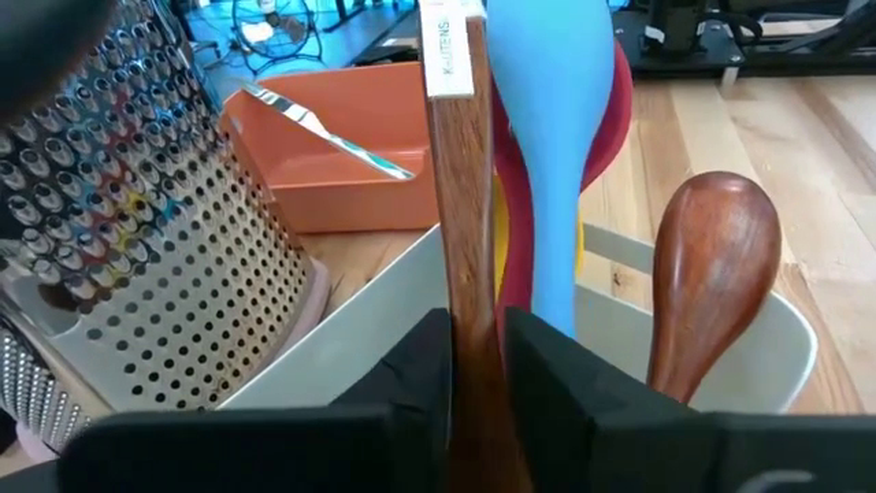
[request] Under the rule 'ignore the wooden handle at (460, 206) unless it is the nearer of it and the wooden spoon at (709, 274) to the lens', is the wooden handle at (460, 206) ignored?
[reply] no
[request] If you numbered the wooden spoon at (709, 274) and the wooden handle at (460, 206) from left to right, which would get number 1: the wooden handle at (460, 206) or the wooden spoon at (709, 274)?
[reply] the wooden handle
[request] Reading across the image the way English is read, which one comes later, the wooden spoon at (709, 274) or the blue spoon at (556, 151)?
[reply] the wooden spoon
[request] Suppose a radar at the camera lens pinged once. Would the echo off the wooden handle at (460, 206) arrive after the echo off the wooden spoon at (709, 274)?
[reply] no
